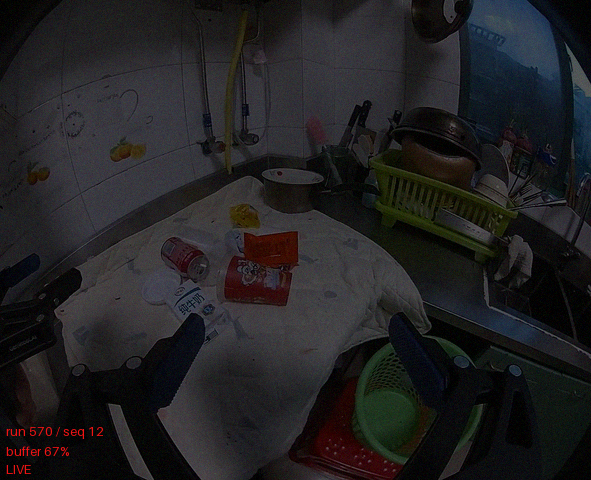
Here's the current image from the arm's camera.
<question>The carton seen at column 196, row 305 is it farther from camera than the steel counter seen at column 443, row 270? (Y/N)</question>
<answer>N</answer>
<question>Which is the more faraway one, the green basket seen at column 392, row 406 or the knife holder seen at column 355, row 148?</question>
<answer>The knife holder</answer>
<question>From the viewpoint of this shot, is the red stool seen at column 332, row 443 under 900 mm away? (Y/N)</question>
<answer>Y</answer>
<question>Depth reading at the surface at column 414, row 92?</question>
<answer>566 mm</answer>
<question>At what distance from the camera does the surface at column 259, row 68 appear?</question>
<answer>581 mm</answer>
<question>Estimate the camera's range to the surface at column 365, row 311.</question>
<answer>395 mm</answer>
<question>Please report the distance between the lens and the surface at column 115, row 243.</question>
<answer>430 mm</answer>
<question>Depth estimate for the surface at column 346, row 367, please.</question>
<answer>879 mm</answer>
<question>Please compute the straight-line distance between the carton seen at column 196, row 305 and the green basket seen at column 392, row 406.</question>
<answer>548 mm</answer>
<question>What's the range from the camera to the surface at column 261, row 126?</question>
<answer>718 mm</answer>
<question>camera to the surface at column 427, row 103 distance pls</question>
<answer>562 mm</answer>
